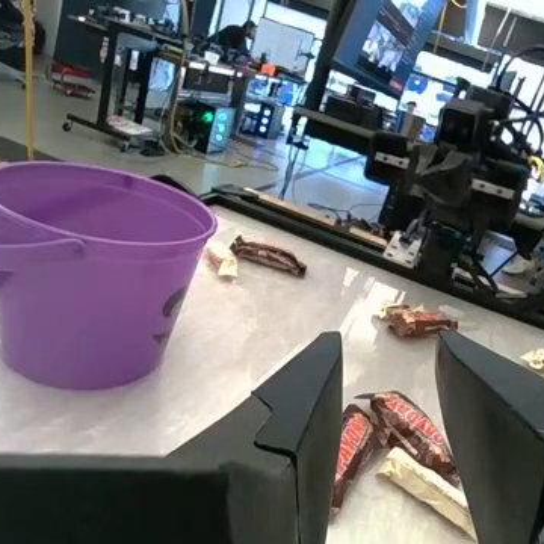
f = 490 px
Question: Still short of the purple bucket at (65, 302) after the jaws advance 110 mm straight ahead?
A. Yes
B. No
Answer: A.

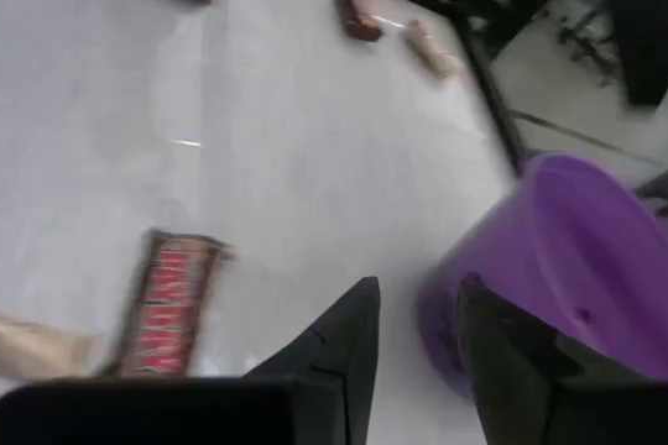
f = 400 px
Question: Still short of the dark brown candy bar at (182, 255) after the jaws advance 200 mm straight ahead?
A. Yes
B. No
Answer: B.

